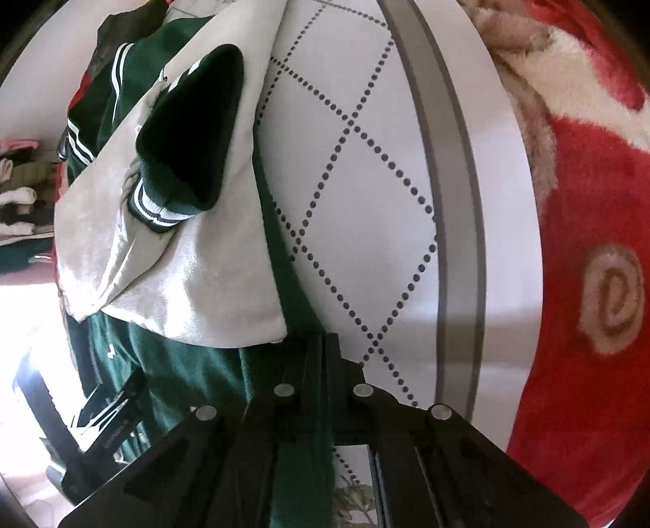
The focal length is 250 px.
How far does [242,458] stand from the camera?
0.041 metres

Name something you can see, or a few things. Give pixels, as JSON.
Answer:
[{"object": "white quilted bedspread", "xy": [365, 194]}, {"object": "red plush blanket", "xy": [589, 284]}, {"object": "striped knit cuff", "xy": [162, 211]}]

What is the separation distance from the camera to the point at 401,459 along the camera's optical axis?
0.142 feet

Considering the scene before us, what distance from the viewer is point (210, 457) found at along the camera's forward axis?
4.3 cm

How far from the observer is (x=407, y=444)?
0.156 feet

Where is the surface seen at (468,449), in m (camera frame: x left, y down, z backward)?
(-0.037, 0.044, -0.044)

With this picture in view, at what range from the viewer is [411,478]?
0.123 feet

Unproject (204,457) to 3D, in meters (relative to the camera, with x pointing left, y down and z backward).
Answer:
(0.028, 0.042, -0.041)

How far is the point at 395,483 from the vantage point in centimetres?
3.6

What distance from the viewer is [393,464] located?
0.042m

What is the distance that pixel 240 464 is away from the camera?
0.040m
